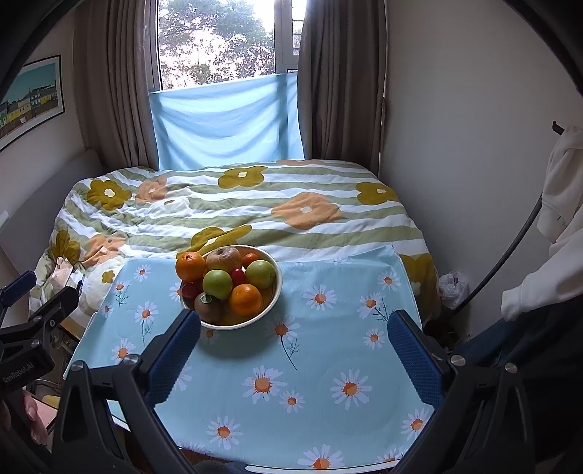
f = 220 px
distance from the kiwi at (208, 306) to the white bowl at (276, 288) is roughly 5.0 inches
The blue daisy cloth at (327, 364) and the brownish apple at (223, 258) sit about 10.2 inches from each other.
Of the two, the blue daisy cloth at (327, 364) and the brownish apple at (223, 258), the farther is the brownish apple.
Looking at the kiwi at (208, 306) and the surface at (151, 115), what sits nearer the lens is the kiwi at (208, 306).
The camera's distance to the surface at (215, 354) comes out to 13.1 inches.
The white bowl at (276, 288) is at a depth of 15.9 inches.
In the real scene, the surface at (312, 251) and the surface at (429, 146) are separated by 30.0 inches, point to point.
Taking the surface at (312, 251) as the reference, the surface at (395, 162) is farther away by 16.2 inches.
